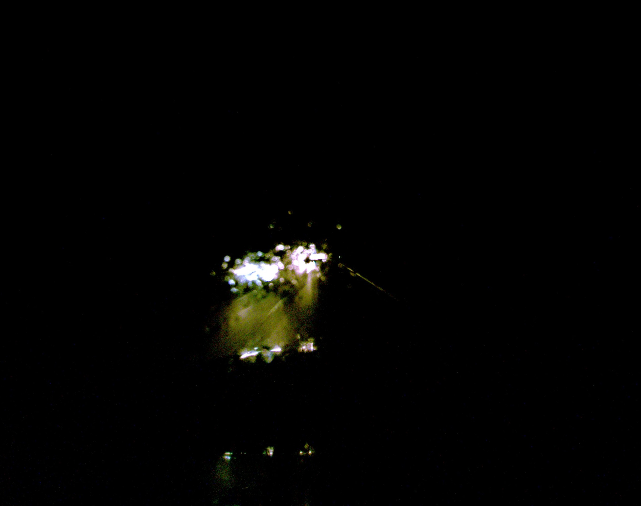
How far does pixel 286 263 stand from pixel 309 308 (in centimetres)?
558

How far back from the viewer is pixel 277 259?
39.6 feet

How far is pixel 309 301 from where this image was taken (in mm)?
7621

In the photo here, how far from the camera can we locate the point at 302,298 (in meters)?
8.13

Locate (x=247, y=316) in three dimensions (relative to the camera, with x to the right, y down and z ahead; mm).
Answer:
(-1945, 1608, 5990)

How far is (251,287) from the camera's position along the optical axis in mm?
11688

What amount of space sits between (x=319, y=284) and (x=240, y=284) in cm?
387

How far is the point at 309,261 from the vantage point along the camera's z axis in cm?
4007

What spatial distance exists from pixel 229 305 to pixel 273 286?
4643 millimetres

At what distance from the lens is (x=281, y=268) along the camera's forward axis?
12.3 m

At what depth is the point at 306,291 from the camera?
9.64 meters

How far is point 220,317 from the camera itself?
5.84 m

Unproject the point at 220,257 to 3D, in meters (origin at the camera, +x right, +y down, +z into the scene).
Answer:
(-18.38, 1.04, 42.21)

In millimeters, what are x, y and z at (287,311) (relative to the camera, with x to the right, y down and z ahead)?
(-1026, 1616, 6595)

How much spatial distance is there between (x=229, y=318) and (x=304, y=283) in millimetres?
6234

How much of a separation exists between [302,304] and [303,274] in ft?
34.7

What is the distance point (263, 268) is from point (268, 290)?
107 centimetres

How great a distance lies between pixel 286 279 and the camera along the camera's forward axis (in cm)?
1207
